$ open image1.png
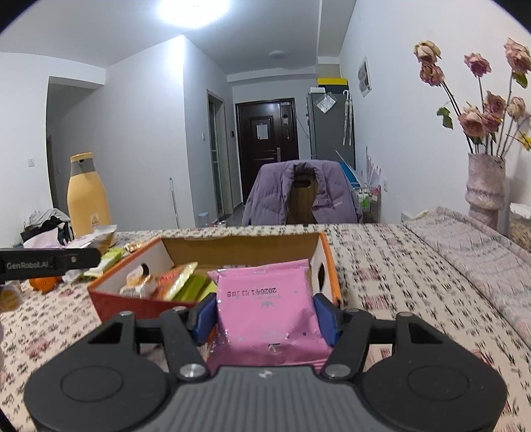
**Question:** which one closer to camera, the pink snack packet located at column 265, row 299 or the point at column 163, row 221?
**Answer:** pink snack packet located at column 265, row 299

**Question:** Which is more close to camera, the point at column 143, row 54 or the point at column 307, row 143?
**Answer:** point at column 143, row 54

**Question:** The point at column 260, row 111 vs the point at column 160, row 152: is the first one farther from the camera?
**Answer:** Yes.

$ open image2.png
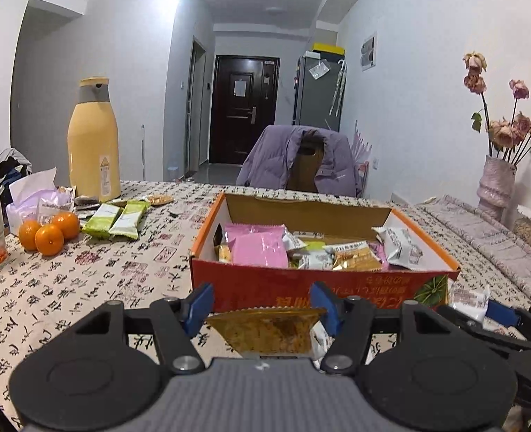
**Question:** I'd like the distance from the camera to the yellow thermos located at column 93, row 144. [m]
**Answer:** 0.49

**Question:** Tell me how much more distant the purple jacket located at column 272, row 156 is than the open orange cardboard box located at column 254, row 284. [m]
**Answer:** 1.01

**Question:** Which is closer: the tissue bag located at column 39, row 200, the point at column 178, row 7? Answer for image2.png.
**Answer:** tissue bag located at column 39, row 200

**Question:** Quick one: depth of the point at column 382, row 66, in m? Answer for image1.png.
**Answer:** 1.35

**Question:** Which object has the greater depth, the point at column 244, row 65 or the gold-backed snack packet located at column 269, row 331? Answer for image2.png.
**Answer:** point at column 244, row 65

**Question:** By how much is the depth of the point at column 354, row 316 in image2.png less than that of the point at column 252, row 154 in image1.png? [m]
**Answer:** 4.61

